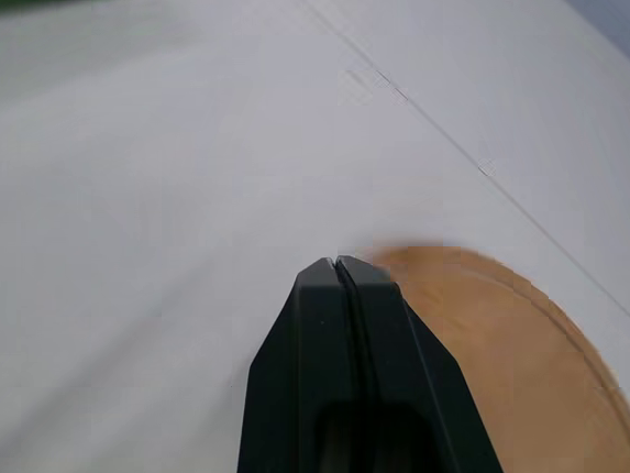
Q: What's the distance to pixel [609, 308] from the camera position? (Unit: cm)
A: Approx. 26.8 cm
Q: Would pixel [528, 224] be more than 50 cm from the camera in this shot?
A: Nope
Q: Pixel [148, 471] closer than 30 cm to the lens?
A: Yep
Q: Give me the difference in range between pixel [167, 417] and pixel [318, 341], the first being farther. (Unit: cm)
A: Approx. 8.7 cm
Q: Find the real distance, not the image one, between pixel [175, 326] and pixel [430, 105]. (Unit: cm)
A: Approx. 22.0 cm
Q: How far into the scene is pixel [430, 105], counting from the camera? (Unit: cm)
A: Approx. 29.0 cm
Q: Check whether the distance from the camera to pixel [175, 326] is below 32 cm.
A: Yep
